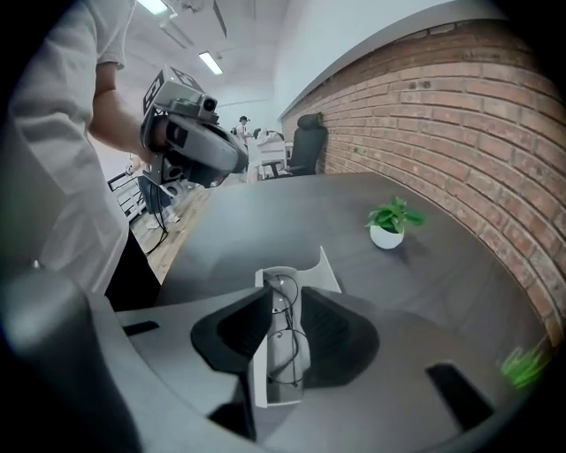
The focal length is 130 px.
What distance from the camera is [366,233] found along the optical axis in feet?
0.84

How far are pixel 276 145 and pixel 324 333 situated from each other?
73.11 inches

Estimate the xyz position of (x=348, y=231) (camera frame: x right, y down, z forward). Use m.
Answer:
(0.129, 0.022, 0.264)

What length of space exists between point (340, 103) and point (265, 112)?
13.014ft

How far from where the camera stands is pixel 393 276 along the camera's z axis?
16.7 centimetres

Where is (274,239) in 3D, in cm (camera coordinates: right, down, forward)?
(-2.3, 3.6, 26.0)

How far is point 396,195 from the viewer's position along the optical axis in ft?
1.31

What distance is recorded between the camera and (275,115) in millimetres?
3641

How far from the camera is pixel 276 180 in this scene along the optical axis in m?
0.57

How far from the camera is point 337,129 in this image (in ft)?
3.02

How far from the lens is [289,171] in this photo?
3.511 ft

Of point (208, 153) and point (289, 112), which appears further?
point (289, 112)

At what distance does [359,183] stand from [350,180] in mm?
48

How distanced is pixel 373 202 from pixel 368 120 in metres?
0.59

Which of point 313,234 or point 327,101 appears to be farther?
point 327,101

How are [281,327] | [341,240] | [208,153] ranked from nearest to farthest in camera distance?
1. [208,153]
2. [281,327]
3. [341,240]

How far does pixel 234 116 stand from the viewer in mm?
3518
